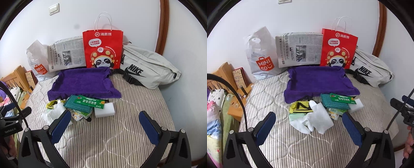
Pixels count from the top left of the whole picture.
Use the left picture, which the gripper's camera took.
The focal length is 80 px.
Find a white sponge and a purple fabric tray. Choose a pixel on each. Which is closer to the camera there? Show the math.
White sponge: pixel (105, 111), depth ≈ 30.5 cm
Purple fabric tray: pixel (82, 82), depth ≈ 45.8 cm
Compare the depths: 30.5 < 45.8
Closer: white sponge
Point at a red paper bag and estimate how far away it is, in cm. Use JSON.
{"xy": [103, 49], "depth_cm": 43.2}
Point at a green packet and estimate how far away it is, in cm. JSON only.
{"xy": [89, 101], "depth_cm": 32.5}
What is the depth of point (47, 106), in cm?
30.7
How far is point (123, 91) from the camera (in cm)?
41.6
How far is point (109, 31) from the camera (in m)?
0.356
